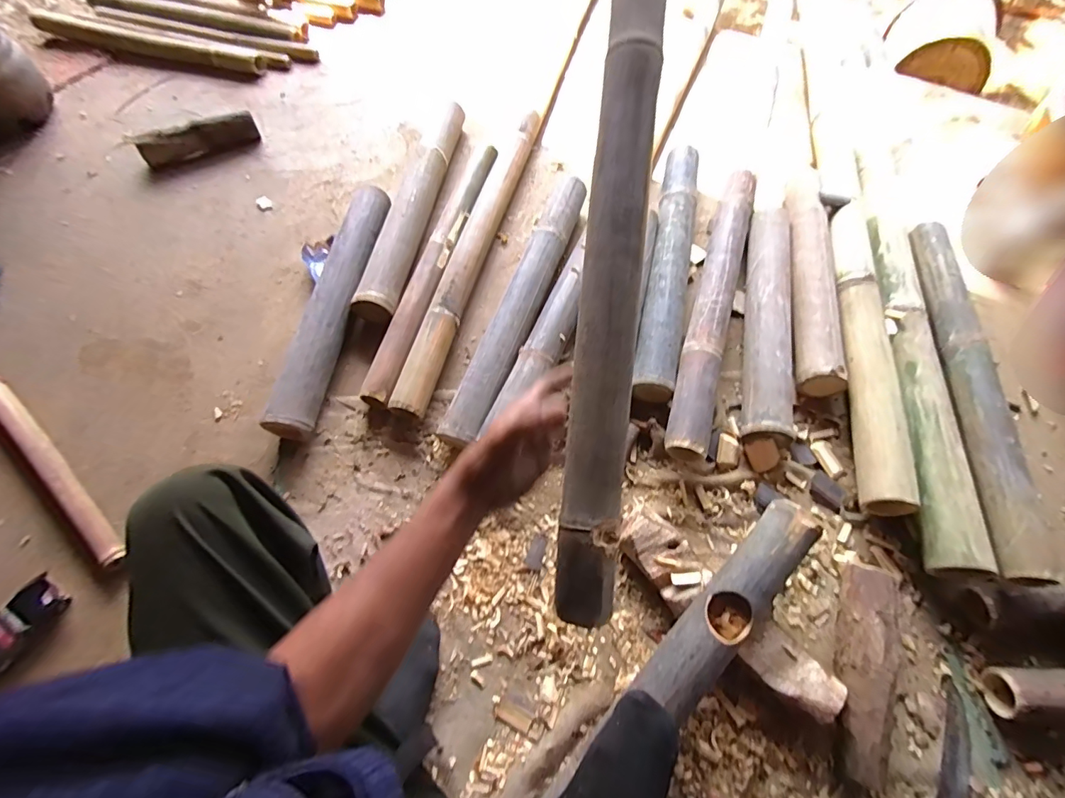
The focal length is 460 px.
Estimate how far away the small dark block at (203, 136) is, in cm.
108.3
